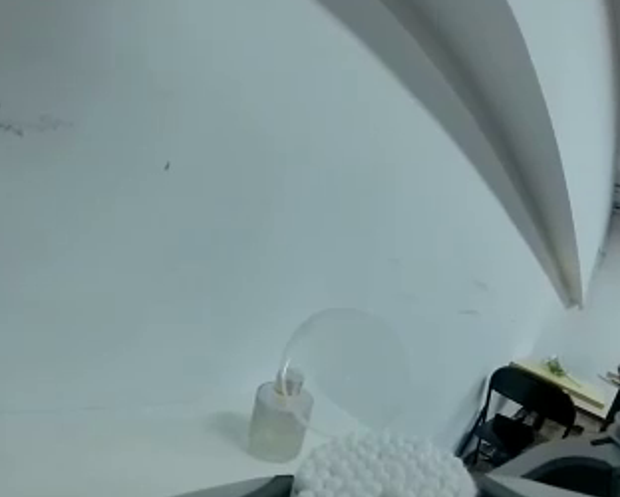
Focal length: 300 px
Could you estimate how far the spot at pixel (551, 229) is from the camera, in mm? Leave out the unit.
Answer: 1199
Can you tell me which is farther away, the spot at pixel (479, 193) or the spot at pixel (265, 364)?
Answer: spot at pixel (479, 193)
How far from the camera would you say the spot at pixel (609, 448) is, in mm? Leave out the unit.
Answer: 82
In three-dimensional space, how far apart are the spot at pixel (479, 193) and the spot at pixel (265, 364), in mm? Leave out the unit.
Answer: 703
How much is the distance from the spot at pixel (609, 448) to the spot at pixel (213, 452), in mm? Leave out the unit.
Answer: 359
Does the gap between the lens and the spot at pixel (229, 243) exceed 600 millimetres?
Answer: No.
